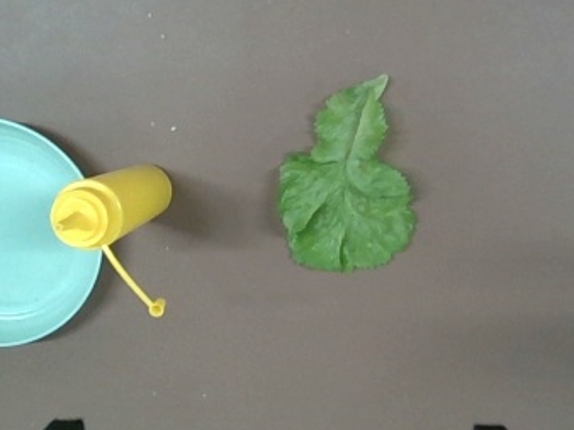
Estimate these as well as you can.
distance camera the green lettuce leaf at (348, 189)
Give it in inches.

21.9 in, roughly.

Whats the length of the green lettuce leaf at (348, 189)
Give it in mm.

Maybe 146 mm.

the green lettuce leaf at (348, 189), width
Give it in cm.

Somewhere near 9.8 cm.

